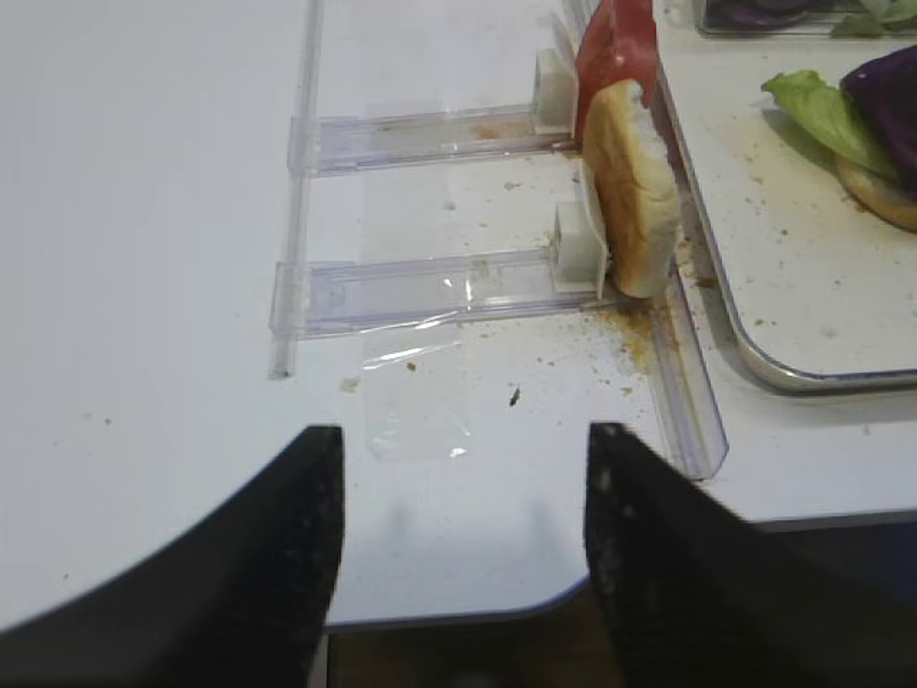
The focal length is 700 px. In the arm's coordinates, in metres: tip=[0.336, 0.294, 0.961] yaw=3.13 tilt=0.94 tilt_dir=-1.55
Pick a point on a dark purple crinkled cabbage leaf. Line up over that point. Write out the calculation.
Dark purple crinkled cabbage leaf: pixel (880, 89)
Where the gripper would land: (485, 631)
Error right in the image ≈ 0.190 m
Error up in the image ≈ 0.218 m
Image right, in the arm's axes = (cos(yaw), sin(yaw)) = (cos(3.13), sin(3.13)) = (-1.000, 0.012)
Image up, in the arm's axes = (-sin(yaw), cos(yaw)) = (-0.012, -1.000)
Move = error right · image right + error up · image up = 0.190 · (-1.000, 0.012) + 0.218 · (-0.012, -1.000) = (-0.193, -0.216) m
Goal = tip + move = (0.336, 0.294) + (-0.193, -0.216) = (0.143, 0.078) m
Distance to move = √((-0.193)² + (-0.216)²) = 0.290 m
Lined up already (within 0.02 m)? 0.290 ≥ 0.02, so no
